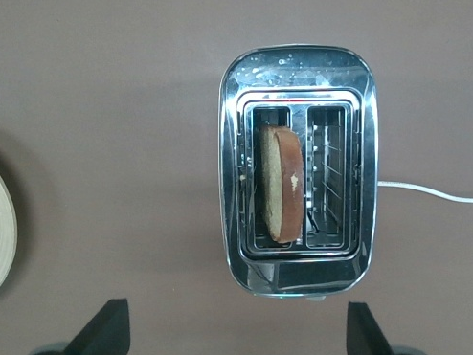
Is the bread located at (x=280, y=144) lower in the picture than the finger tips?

No.

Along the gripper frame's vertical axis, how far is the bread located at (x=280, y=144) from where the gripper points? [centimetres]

For the arm to point straight at the bread located at (x=280, y=144), its up/down shift in gripper coordinates is 6.8 cm up.

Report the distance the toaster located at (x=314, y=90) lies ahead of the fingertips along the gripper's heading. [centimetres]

Estimated 19.5 cm.

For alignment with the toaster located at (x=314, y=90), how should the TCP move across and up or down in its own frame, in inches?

Move the gripper 2.2 in right and 4.6 in up.

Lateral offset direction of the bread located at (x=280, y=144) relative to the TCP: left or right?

Looks like right.

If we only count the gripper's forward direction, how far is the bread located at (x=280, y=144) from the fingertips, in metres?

I'd say 0.159 m.

